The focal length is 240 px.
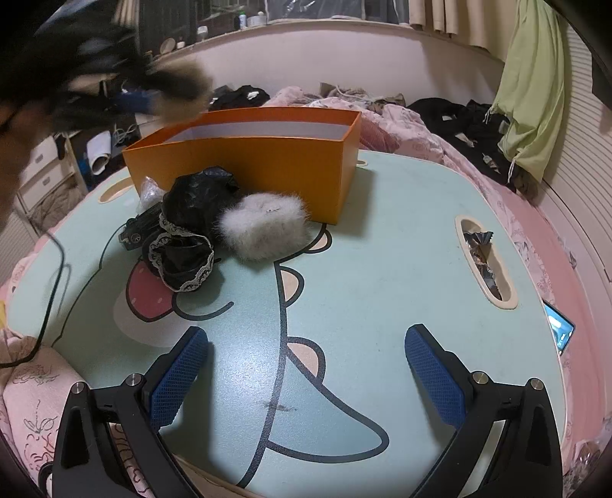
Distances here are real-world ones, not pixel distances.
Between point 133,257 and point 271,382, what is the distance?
0.148 m

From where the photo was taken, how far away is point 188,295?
0.130 m

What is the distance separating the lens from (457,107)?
32.67 inches

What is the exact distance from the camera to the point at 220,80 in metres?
1.141

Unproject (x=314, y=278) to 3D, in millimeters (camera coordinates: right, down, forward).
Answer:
(5, 11, 140)

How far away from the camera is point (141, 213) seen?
14.6 cm

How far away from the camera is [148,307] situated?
4.83 inches

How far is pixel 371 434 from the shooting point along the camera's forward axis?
0.078 metres

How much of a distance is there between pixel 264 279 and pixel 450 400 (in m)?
0.115

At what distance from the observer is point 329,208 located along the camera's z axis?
0.537ft

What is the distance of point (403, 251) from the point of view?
0.155 m

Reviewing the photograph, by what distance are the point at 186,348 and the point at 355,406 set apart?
3.02 inches

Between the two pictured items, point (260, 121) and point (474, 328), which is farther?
point (260, 121)

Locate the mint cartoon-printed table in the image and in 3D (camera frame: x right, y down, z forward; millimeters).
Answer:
[383, 276], at (48, 9, 140)

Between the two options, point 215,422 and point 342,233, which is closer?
point 215,422

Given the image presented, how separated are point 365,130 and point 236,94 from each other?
1143mm

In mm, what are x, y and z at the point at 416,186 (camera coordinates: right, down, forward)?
(118, -79, 223)

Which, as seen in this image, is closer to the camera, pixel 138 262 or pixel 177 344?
pixel 177 344
